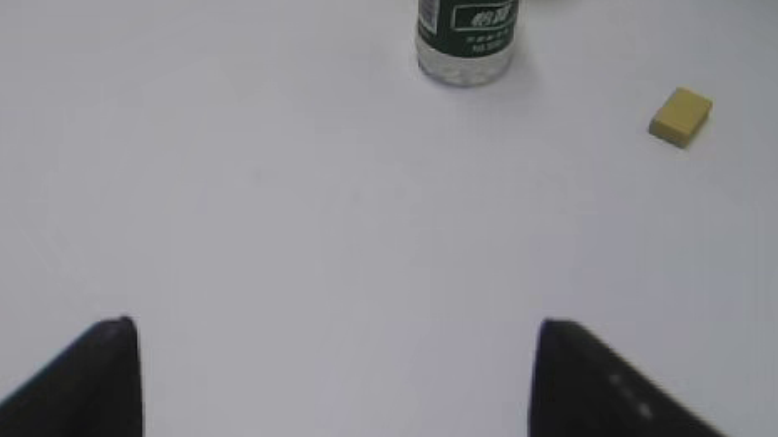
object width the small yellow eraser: 2.2 cm.
